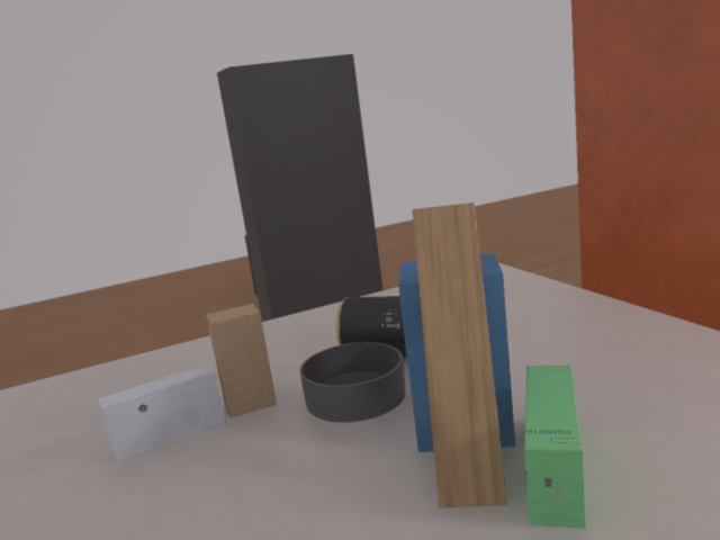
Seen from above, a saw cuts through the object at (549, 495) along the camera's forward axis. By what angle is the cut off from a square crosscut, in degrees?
75°.
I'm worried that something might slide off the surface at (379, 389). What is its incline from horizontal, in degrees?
90°.
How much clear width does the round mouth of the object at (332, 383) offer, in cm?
9 cm.
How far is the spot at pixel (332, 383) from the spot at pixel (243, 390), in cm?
9 cm.
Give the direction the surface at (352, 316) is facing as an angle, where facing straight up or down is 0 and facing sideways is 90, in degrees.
49°.
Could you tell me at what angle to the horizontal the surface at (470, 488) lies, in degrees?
64°.
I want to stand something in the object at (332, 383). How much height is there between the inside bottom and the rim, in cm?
3 cm.
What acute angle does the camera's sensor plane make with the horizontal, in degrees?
75°.
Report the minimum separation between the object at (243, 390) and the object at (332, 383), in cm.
3 cm.
